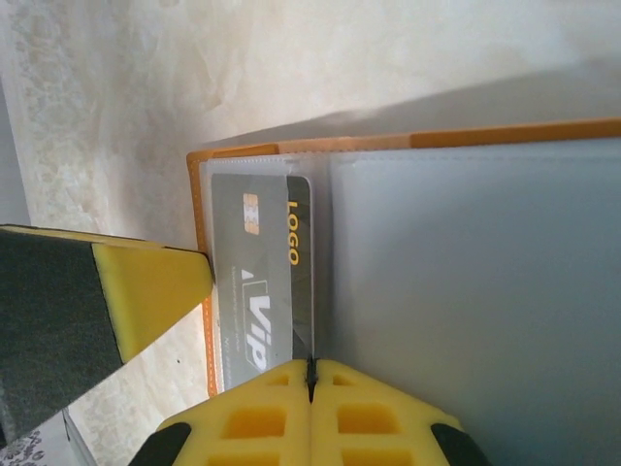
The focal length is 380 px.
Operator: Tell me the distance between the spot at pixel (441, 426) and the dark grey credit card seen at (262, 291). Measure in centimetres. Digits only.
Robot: 6.8
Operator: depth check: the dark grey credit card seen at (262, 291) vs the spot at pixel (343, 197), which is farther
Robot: dark grey credit card seen at (262, 291)
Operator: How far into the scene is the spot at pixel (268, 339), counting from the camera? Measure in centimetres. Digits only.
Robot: 11.8
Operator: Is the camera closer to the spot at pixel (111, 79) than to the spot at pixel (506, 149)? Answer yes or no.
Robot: no
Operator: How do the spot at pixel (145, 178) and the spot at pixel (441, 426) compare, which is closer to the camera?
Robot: spot at pixel (441, 426)
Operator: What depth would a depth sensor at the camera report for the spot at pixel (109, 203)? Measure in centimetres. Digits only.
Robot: 23.7
